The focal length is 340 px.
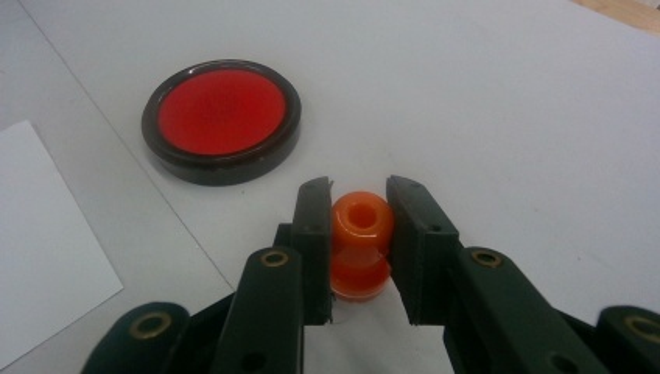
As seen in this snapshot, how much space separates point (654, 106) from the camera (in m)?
0.180

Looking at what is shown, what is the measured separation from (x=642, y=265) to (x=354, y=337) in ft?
0.372

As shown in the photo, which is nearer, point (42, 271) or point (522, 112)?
point (42, 271)

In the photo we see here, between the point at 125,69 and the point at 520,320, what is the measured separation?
21.0 centimetres

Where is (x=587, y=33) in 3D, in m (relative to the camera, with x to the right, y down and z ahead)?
(0.169, -0.100, 0.220)

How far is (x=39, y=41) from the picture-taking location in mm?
194

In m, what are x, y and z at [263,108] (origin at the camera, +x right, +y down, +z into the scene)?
(-0.029, -0.035, 0.152)

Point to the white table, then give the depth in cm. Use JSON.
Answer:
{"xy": [505, 100], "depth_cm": 17.8}

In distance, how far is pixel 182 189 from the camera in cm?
14.0

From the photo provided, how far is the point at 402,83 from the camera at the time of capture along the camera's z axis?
18.4 centimetres

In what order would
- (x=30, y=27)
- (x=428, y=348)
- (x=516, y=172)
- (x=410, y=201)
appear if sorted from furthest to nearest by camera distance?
(x=30, y=27)
(x=516, y=172)
(x=428, y=348)
(x=410, y=201)

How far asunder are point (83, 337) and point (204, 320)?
0.073m

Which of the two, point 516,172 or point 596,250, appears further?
point 516,172

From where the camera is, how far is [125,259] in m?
0.122

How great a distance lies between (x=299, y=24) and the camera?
0.701ft

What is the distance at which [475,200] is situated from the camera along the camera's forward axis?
0.465 ft

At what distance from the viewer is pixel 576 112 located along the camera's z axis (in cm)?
17.5

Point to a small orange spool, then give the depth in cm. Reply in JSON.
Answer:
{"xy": [360, 242], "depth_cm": 8.8}
